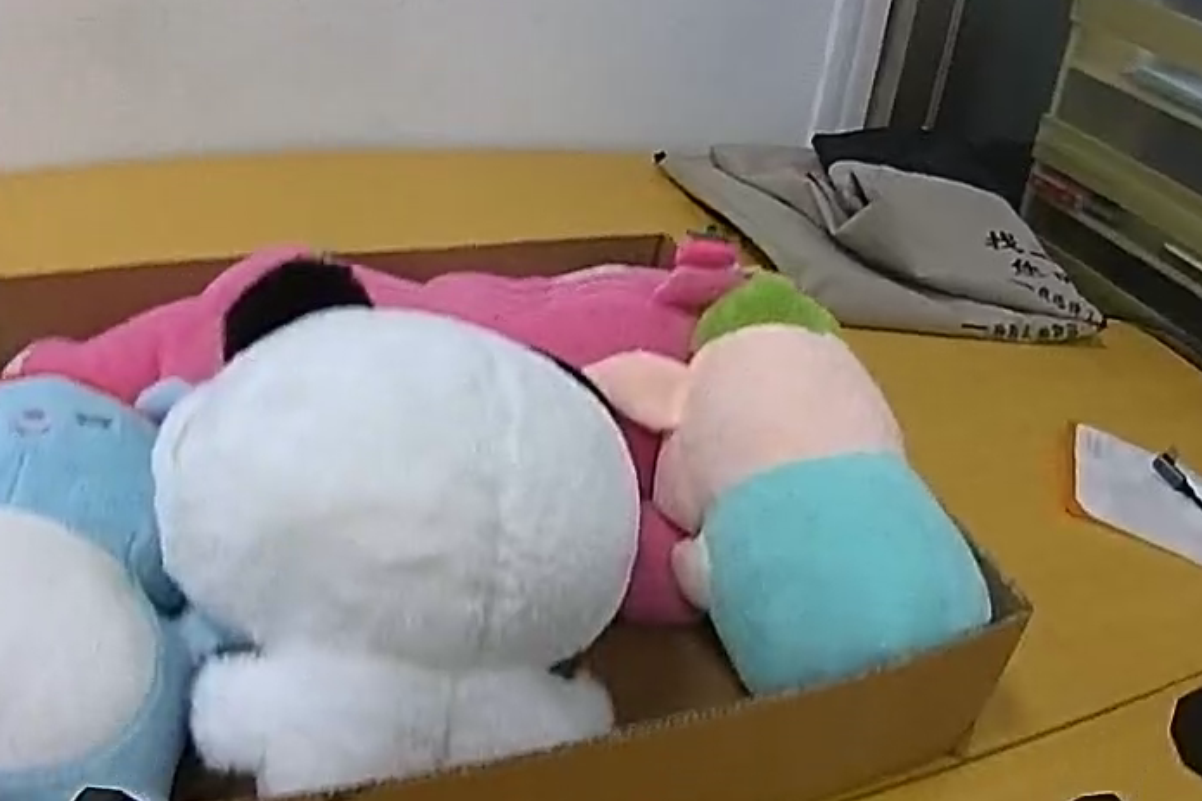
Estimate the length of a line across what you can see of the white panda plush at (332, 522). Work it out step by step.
Real span ≈ 14.1 cm
Endpoints: (164, 548), (636, 476)
Apparent span = sqrt((636 - 164)^2 + (548 - 476)^2) = 477 px
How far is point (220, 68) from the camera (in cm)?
79.8
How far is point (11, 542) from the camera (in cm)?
26.9
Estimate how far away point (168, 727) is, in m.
0.293
